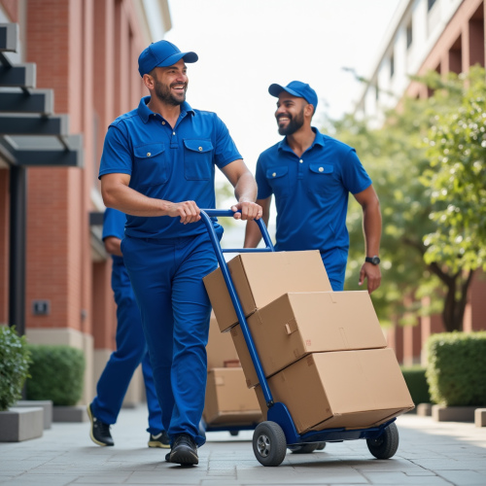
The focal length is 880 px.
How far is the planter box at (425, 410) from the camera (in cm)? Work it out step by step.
Edges: (416, 409), (431, 409)
True size: about 21.6 cm
Size in pixels = 431 - 416 = 15 px
Depth = focal length * true size / size in pixels = 880 * 21.6 / 15 = 1267.2 cm
